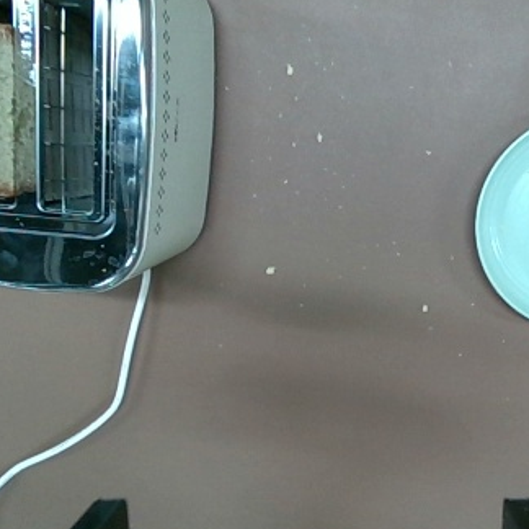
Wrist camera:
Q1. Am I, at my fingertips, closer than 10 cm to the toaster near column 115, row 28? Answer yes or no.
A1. No.

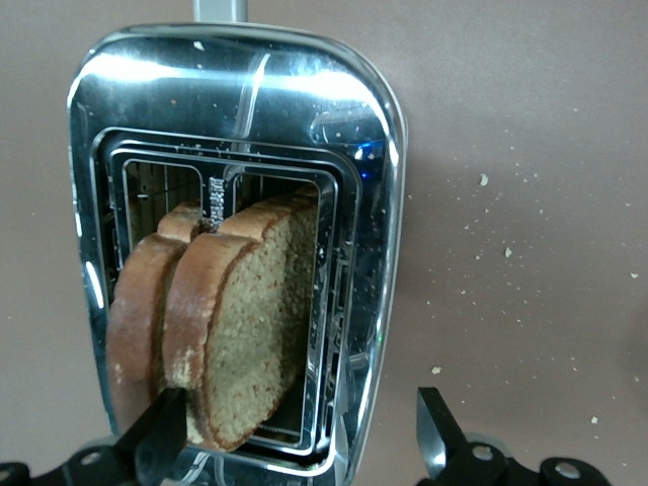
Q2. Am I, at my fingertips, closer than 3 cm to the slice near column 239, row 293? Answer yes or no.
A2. No.

